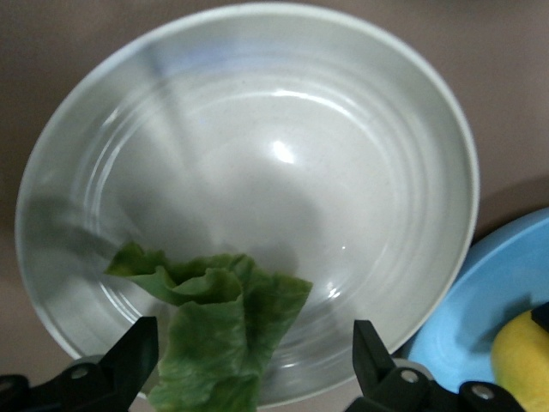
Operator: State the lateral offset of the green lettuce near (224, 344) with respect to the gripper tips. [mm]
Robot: 15 mm to the left
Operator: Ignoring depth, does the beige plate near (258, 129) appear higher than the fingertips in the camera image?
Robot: yes
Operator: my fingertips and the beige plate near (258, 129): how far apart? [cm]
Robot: 9.9 cm
